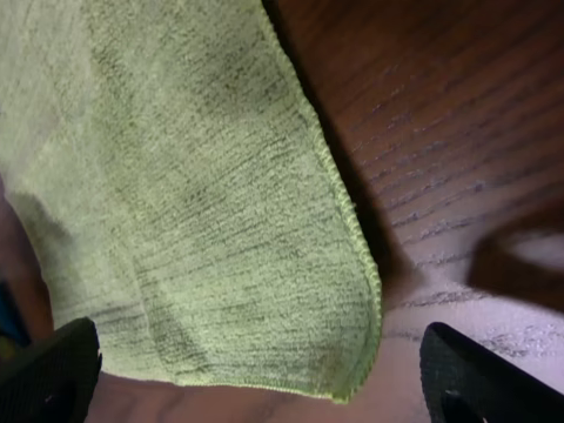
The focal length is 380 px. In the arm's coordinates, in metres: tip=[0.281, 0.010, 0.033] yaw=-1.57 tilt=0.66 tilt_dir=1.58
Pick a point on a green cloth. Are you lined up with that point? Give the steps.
Green cloth: at (135, 109)
Where the gripper would land if lowered straight down: (337, 272)
Offset right in the image ~ -0.110 m
Offset up in the image ~ 0.039 m
Image right, in the arm's axes = (cos(yaw), sin(yaw)) = (cos(-1.57), sin(-1.57)) = (0.001, -1.000)
Image up, in the arm's axes = (-sin(yaw), cos(yaw)) = (1.000, 0.001)
Move = offset right * image right + offset up * image up = -0.110 * (0.001, -1.000) + 0.039 * (1.000, 0.001) = (0.039, 0.110) m
New position = tip + move = (0.281, 0.010) + (0.039, 0.110) = (0.320, 0.120) m
Distance to move = sqrt(0.039**2 + 0.110**2) = 0.117 m
Lined up (within 0.02 m)? 0.117 >= 0.02, so no
